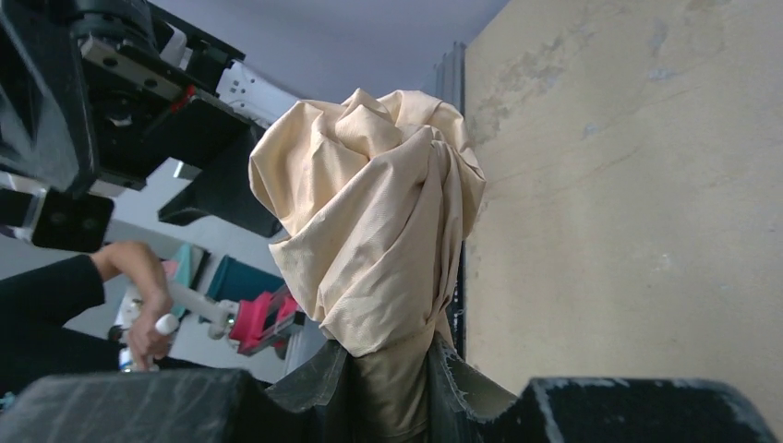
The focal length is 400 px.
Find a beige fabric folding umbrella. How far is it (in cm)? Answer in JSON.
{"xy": [367, 177], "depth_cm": 10.3}
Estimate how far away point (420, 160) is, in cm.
10.7
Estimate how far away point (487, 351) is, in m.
0.395
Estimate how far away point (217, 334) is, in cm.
101.7
